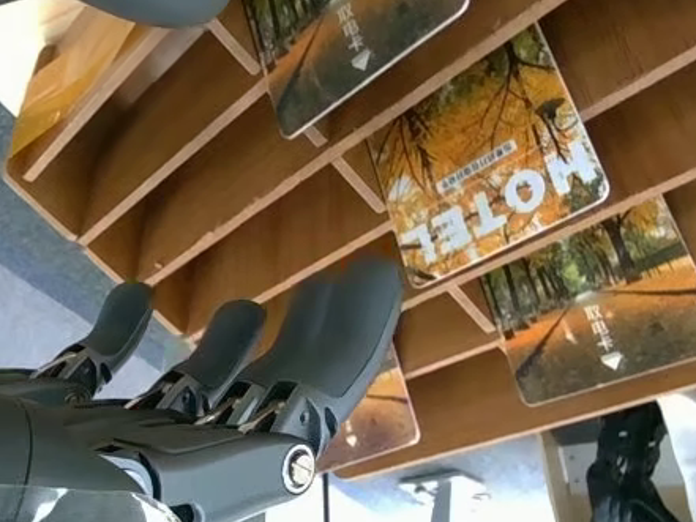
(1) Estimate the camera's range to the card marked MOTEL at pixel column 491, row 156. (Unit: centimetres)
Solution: It's roughly 15.1 centimetres from the lens.
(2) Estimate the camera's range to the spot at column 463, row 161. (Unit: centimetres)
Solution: It's roughly 15.6 centimetres from the lens.
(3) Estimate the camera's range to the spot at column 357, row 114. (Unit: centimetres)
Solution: It's roughly 15.7 centimetres from the lens.
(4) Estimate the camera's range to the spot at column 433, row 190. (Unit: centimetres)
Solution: It's roughly 16.0 centimetres from the lens.
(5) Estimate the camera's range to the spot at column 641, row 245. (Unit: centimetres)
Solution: It's roughly 16.2 centimetres from the lens.
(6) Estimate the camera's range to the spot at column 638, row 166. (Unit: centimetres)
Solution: It's roughly 15.3 centimetres from the lens.
